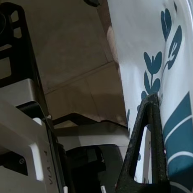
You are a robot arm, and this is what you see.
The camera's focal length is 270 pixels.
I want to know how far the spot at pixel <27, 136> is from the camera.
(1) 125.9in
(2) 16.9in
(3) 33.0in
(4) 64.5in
2
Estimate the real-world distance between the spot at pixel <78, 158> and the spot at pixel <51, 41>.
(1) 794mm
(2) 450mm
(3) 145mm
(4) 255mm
1
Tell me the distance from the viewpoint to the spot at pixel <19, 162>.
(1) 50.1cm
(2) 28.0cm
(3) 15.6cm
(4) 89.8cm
1
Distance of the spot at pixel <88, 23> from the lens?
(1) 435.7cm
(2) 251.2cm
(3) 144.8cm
3
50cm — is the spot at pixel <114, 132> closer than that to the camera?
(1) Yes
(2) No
2
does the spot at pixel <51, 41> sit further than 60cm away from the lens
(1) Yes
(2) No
1
